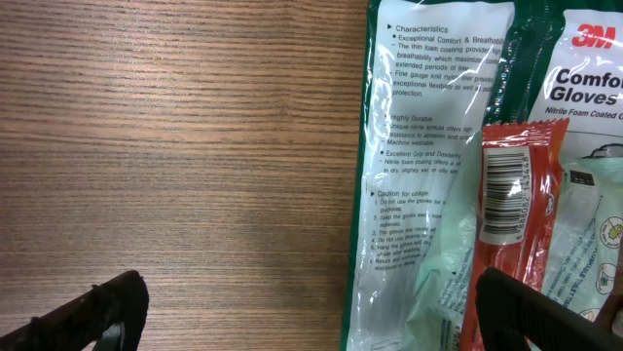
Q: As seen in the photo, which lies farther from the camera: the surface at <425, 269> or the surface at <528, 293>? Tell me briefly.
A: the surface at <425, 269>
Q: Check if the surface at <162, 327> is closer to camera than the surface at <403, 179>. (yes/no)
A: No.
Q: How far from the camera would you say the surface at <122, 248> is? Tell me briefly.
A: 15.6 cm, roughly.
Q: how far is it the surface at <403, 179> to the surface at <364, 106>
Tell me briefly.
A: That's roughly 3.6 cm.
